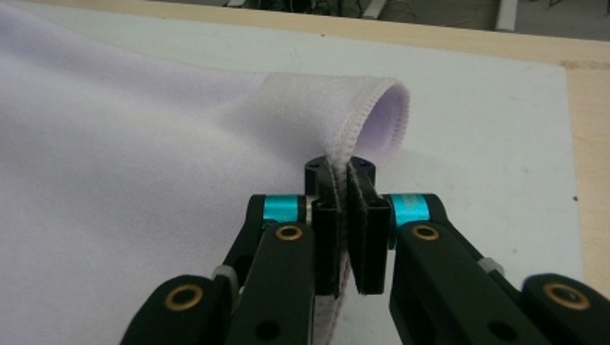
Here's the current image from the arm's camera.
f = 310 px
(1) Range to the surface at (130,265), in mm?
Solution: 155 mm.
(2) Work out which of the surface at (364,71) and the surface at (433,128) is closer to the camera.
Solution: The surface at (433,128).
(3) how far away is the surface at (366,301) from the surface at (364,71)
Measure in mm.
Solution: 180 mm.
